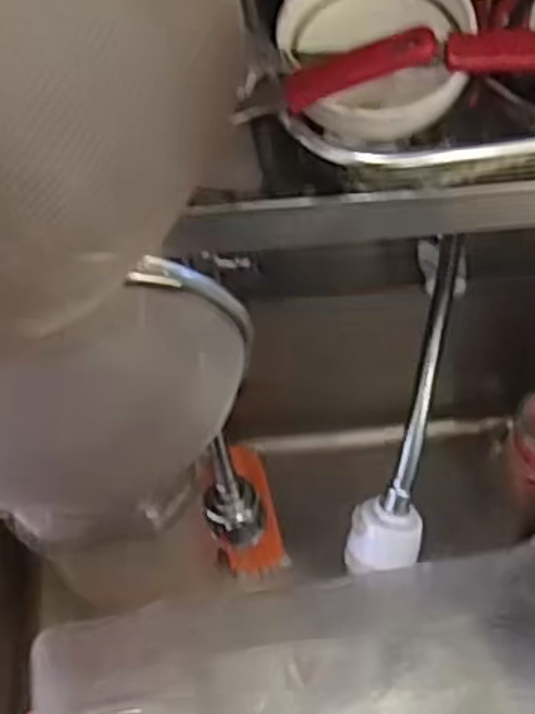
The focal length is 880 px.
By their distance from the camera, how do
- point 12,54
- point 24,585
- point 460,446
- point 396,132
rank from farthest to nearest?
1. point 460,446
2. point 24,585
3. point 396,132
4. point 12,54

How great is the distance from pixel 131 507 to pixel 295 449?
0.343m

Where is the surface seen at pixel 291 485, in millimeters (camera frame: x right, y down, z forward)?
(30, 159, 1091)

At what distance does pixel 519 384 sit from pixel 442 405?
0.319 ft

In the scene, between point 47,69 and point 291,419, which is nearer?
point 47,69

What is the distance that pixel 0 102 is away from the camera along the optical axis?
32.9 centimetres

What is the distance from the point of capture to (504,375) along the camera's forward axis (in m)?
1.067

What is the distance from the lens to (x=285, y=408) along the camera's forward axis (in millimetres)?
1114

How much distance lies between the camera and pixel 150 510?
2.578 feet

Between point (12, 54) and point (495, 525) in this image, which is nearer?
point (12, 54)

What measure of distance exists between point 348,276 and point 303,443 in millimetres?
284

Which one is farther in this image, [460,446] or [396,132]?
[460,446]

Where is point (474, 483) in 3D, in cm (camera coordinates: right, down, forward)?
(24.9, 15.3, 105.0)

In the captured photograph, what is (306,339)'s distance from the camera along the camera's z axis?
3.479 feet

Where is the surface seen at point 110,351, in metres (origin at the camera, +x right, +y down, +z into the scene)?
(-0.078, -0.003, 0.446)

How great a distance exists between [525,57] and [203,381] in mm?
231

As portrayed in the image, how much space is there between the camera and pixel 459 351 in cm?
106.8

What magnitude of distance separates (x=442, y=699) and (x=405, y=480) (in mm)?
219

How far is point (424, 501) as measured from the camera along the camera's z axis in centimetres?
106.4

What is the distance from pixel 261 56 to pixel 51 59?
4.07 inches

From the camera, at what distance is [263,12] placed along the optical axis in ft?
1.322

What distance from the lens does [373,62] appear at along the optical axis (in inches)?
14.50

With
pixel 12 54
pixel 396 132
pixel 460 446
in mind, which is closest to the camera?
pixel 12 54
